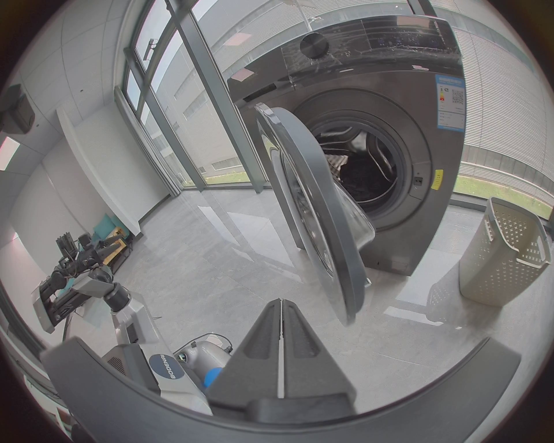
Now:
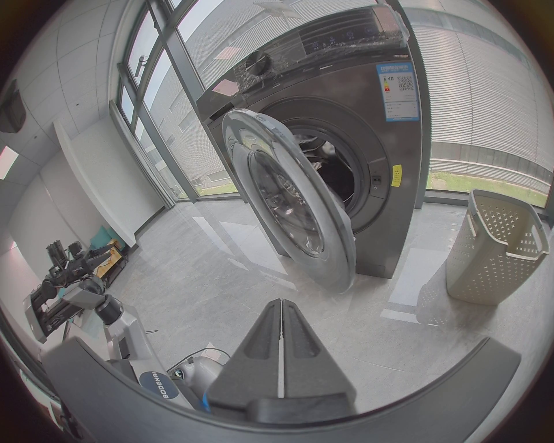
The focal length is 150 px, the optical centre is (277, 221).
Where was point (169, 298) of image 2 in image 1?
[179, 289]
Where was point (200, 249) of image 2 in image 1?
[210, 240]
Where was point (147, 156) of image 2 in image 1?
[153, 143]
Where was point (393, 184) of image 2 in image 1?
[433, 187]
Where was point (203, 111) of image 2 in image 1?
[236, 92]
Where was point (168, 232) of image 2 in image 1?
[174, 221]
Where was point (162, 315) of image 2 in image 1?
[171, 307]
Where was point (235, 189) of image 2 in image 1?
[246, 179]
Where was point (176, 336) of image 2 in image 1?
[188, 330]
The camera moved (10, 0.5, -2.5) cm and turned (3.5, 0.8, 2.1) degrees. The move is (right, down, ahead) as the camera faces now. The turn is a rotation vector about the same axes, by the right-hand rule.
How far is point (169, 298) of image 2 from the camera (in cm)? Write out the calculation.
In image 1: (179, 289)
Lens distortion: too large to triangulate
Depth by eye: about 90.5 cm
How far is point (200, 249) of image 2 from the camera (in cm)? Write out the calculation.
In image 1: (210, 240)
Lens distortion: too large to triangulate
Depth by eye: about 124.7 cm
